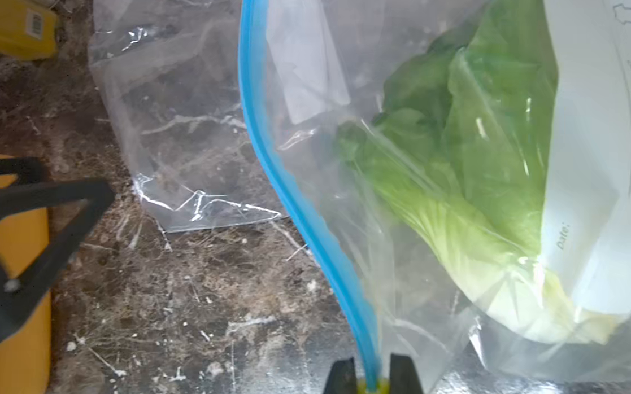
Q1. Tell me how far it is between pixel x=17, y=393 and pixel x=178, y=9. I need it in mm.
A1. 328

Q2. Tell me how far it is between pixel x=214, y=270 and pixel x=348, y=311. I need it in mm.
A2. 259

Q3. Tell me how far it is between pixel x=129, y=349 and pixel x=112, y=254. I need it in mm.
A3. 79

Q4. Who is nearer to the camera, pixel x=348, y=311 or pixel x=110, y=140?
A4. pixel x=348, y=311

